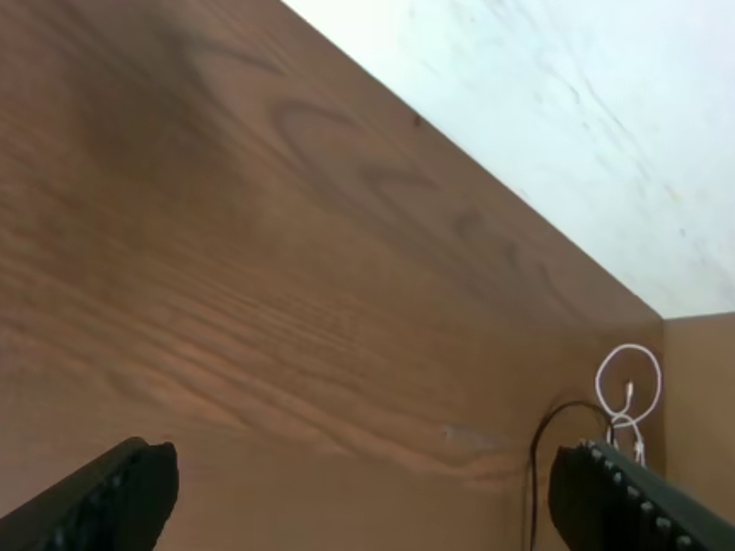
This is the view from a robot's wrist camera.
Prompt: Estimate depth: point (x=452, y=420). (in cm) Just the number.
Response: 54.0

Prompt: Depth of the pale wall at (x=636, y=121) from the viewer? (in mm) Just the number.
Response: 548

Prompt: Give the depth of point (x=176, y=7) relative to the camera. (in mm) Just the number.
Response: 408

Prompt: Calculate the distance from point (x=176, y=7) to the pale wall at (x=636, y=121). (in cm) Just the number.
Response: 43.5

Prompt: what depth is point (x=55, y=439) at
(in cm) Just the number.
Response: 30.9

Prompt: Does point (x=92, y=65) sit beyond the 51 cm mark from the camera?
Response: no

